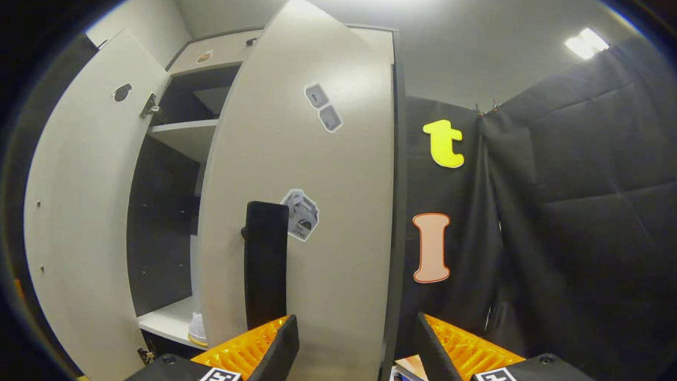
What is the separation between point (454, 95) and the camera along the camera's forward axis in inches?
42.27

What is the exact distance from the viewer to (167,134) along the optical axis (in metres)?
0.395

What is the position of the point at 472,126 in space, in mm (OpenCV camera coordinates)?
(654, -384, 1017)

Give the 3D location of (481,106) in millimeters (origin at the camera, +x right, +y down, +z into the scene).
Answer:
(766, -561, 1078)

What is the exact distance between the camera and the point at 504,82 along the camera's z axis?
3.141 feet

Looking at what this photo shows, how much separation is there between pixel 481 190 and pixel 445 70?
2.617 ft

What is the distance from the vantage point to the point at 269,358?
3.19 inches

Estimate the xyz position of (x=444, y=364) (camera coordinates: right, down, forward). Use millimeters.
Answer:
(45, 85, 70)

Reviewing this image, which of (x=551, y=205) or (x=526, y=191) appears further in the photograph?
(x=526, y=191)

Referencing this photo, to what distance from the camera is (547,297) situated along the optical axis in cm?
48.2

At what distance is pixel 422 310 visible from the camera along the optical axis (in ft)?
2.544

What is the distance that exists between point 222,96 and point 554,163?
1.028 metres

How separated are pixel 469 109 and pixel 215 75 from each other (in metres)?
1.144

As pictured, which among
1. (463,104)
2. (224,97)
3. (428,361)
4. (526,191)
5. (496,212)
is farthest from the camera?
(463,104)

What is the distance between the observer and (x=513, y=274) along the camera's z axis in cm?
69.0

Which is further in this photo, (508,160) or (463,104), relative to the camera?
(463,104)

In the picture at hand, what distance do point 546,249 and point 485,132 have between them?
0.691m

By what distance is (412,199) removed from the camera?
87.3cm

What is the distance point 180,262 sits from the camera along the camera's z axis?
0.503 meters

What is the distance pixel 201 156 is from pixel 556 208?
1063 millimetres

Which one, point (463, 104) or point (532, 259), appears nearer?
point (532, 259)

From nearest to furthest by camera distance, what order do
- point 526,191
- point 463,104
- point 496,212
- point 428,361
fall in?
point 428,361, point 526,191, point 496,212, point 463,104

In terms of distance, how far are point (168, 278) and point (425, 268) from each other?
0.850m
